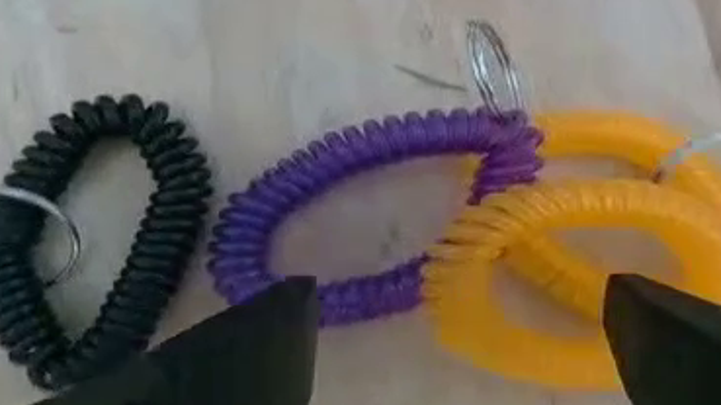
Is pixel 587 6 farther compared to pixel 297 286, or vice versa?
pixel 587 6

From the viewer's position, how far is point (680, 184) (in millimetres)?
132

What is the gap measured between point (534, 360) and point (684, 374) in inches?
1.79

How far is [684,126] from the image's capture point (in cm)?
13.8

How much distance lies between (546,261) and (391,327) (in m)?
0.034

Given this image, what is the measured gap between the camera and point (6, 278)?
0.386 ft

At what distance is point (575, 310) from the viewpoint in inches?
5.13

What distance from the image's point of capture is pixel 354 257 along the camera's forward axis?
13.0 cm

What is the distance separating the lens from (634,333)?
0.096 m

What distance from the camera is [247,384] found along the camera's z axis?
0.244ft

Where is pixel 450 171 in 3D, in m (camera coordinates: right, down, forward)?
(0.019, -0.007, 0.133)

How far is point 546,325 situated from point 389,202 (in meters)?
0.041

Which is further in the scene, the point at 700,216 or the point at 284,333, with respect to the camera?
the point at 700,216

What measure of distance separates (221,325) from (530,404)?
0.251 feet

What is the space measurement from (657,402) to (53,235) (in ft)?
0.362

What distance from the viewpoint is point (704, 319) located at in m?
0.079

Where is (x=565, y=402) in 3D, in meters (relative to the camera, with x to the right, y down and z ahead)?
(0.043, 0.042, 0.131)

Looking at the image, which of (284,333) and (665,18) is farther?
(665,18)

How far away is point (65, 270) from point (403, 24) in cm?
8.4

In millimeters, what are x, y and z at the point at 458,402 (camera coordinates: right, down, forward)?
(20, 41, 129)

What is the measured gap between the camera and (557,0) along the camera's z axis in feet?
0.451
